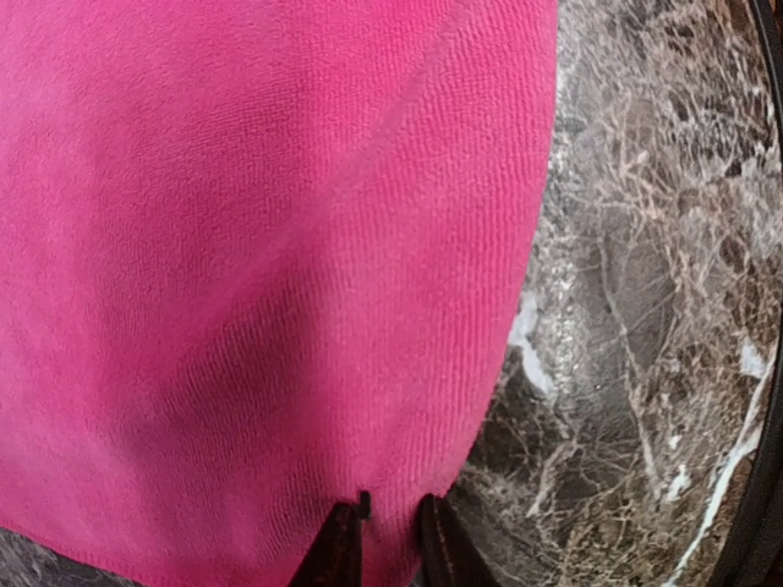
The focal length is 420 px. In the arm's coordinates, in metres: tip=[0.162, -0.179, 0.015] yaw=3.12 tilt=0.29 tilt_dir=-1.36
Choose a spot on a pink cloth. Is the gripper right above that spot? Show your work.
Pink cloth: at (270, 201)
Going straight down, the gripper lands at: (392, 504)
Gap right in the picture ≈ -0.026 m
Gap up in the picture ≈ 0.075 m
Picture right, in the arm's axes = (cos(yaw), sin(yaw)) = (cos(3.12), sin(3.12)) = (-1.000, 0.022)
Picture up, in the arm's axes = (-sin(yaw), cos(yaw)) = (-0.022, -1.000)
Move = gap right × picture right + gap up × picture up = -0.026 × (-1.000, 0.022) + 0.075 × (-0.022, -1.000) = (0.024, -0.076) m
Goal = tip + move = (0.162, -0.179) + (0.024, -0.076) = (0.186, -0.255) m
Distance to move = √(0.024² + (-0.076)²) = 0.080 m
Lined up (within 0.02 m)? 0.080 ≥ 0.02, so no
